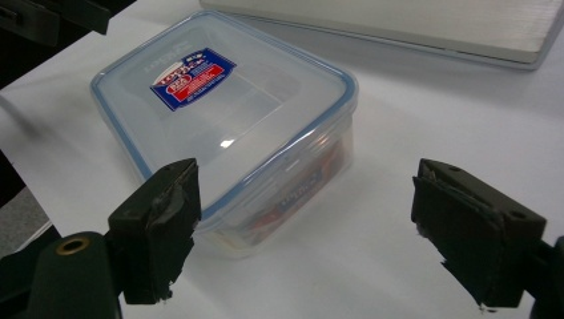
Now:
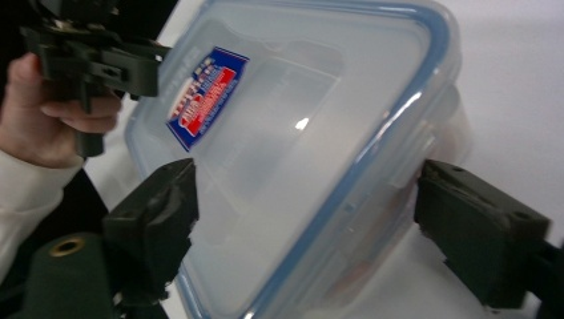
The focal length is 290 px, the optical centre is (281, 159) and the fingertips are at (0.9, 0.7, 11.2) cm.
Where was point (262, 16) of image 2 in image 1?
[249, 40]
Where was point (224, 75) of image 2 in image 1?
[213, 68]
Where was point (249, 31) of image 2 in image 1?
[236, 46]
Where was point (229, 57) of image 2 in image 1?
[219, 59]
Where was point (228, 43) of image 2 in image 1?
[217, 49]
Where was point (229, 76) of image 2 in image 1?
[217, 71]
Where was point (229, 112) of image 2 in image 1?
[212, 94]
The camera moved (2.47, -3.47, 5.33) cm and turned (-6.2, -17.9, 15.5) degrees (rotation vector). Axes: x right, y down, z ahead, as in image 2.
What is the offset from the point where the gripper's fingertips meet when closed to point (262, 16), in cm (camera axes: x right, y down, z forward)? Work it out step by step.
Same point in image 1: (249, 40)
Lens distortion: small
Without the rotation = (249, 40) rotated by (6.2, 17.9, -15.5) degrees = (303, 3)
Shift in x = 303 - 262 = 41 px
Pixels from centre = 303 - 281 = 22 px
Depth = (focal length × move right - pixels from centre × move ahead) / shift = (290 × 2.47 - 22 × 5.33) / 41 = (716.3 - 117.26) / 41 = 599.04 / 41 = 14.6 cm
Right of the camera = (x - centre x) × depth / focal length = (262 - 281) × 14.6 / 290 = -1.0 cm
Down from the camera = (y - centre y) × depth / focal length = (16 - 159) × 14.6 / 290 = -7.2 cm
Offset = (right, down, depth) - fingertips = (-1.0, -7.2, 14.6) - (0.9, 0.7, 11.2) = (-1.9, -7.9, 3.4) cm
Would the fingertips close on that exact spot? no
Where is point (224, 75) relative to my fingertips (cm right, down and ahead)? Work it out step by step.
Same point in image 1: (213, 68)
Lens distortion: small
Without the rotation = (213, 68) rotated by (6.2, 17.9, -15.5) degrees = (277, 46)
Shift in x = 277 - 224 = 53 px
Pixels from centre = 277 - 281 = -4 px
Depth = (focal length × move right - pixels from centre × move ahead) / shift = (290 × 2.47 - (-4) × 5.33) / 53 = (716.3 - (-21.32)) / 53 = 737.62 / 53 = 13.9 cm
Right of the camera = (x - centre x) × depth / focal length = (224 - 281) × 13.9 / 290 = -2.7 cm
Down from the camera = (y - centre y) × depth / focal length = (75 - 159) × 13.9 / 290 = -4.0 cm
Offset = (right, down, depth) - fingertips = (-2.7, -4.0, 13.9) - (0.9, 0.7, 11.2) = (-3.6, -4.7, 2.7) cm
Would the fingertips close on that exact spot? no
